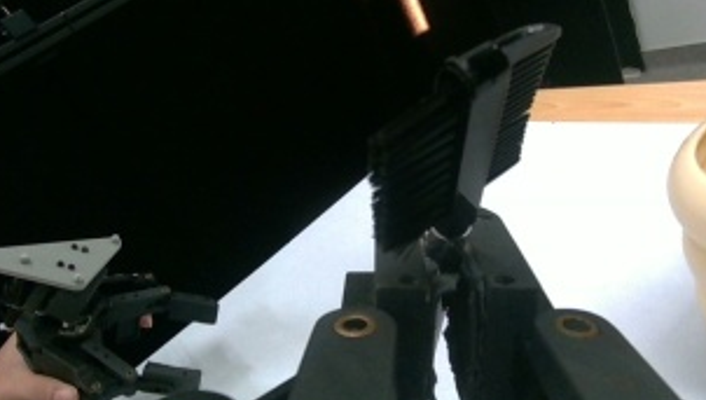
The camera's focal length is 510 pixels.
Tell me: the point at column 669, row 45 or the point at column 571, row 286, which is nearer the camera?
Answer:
The point at column 571, row 286
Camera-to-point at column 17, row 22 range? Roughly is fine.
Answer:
37in
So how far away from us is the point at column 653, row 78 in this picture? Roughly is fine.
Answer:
63in
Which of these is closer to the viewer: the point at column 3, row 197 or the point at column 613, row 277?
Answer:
The point at column 613, row 277
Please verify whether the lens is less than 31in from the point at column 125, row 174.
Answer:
No
